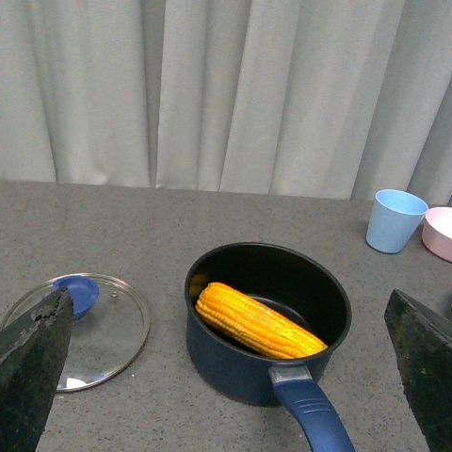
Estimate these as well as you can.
Question: Distance of the cup from the lens, in millimetres? Roughly is fine.
Answer: Around 556 millimetres

Question: i need the depth for the pot
(in millimetres) Roughly is fine.
Answer: Around 462 millimetres

Question: The cup — how long is it, in millimetres? Roughly is fine.
Answer: Around 104 millimetres

Question: Between the corn seen at [226, 310] and the pot seen at [272, 273], how far is it, in millimetres? Roughly is fine.
Answer: Around 99 millimetres

